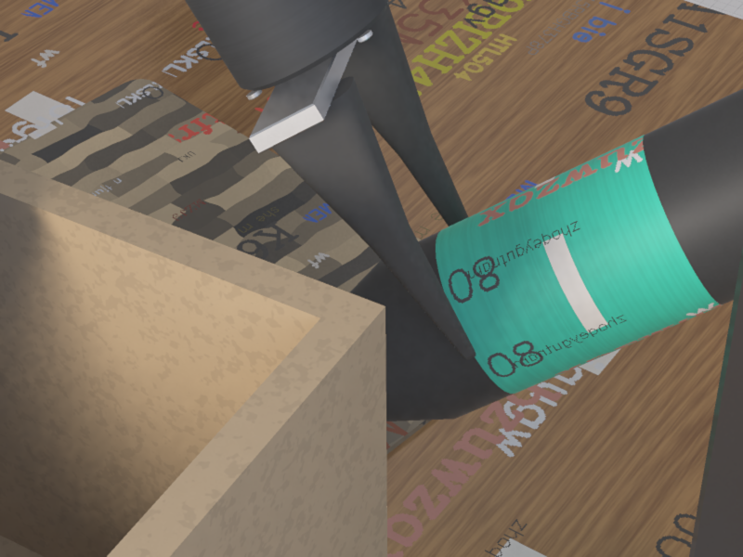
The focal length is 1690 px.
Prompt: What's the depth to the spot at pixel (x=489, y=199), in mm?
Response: 750 mm

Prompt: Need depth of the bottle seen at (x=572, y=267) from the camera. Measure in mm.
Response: 525 mm

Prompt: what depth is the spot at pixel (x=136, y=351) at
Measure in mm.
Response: 488 mm

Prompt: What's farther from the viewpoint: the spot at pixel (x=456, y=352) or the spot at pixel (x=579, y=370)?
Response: the spot at pixel (x=579, y=370)

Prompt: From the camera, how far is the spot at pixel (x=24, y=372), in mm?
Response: 526 mm

